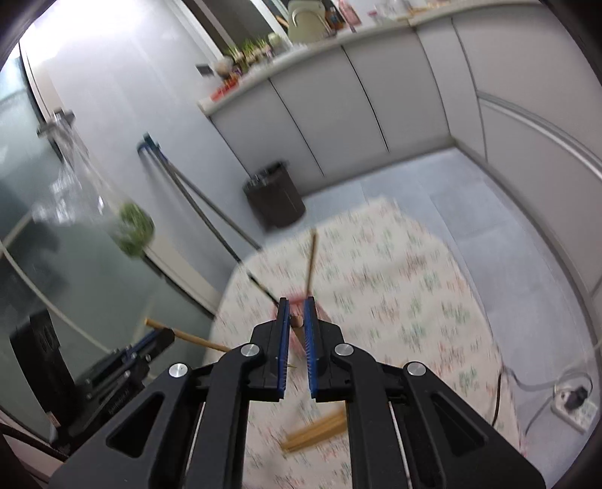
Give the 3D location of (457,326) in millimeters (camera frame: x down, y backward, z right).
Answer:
(125, -293, 258)

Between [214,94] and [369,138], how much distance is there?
0.92 metres

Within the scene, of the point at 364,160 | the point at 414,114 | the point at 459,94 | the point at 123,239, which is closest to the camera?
the point at 123,239

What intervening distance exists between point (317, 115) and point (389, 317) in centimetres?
105.7

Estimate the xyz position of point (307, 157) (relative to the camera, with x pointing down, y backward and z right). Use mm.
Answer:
(-513, -1234, 61)

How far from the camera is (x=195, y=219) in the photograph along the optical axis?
0.86 meters

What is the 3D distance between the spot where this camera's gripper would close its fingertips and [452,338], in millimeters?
308

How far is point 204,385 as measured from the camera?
0.213 feet

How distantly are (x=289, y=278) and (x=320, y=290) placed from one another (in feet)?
0.33

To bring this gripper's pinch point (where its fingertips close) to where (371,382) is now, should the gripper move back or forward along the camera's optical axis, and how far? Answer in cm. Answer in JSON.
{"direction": "back", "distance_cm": 6.8}

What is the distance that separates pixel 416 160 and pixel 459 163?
267 mm

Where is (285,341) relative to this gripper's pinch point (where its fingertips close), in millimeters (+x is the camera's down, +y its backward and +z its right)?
(0, 42, -6)

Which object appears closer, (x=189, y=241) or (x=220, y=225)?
(x=189, y=241)

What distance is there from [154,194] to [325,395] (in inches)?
33.15

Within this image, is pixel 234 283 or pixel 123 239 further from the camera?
pixel 234 283

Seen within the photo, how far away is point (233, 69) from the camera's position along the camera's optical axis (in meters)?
1.30

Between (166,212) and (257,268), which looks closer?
(257,268)

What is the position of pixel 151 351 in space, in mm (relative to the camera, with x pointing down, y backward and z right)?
(91, -161, -129)

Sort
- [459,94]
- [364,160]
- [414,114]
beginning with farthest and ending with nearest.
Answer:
[364,160]
[414,114]
[459,94]

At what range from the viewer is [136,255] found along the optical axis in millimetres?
385

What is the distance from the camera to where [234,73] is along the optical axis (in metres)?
1.32

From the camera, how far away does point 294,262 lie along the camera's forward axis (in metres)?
0.60

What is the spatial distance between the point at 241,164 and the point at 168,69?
0.76 meters

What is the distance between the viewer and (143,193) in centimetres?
64.2

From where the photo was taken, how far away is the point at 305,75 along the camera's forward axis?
2.965 feet

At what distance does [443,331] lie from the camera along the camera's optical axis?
30.3 centimetres

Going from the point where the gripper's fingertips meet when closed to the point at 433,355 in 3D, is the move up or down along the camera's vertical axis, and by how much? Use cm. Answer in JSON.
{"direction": "down", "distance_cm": 13.0}
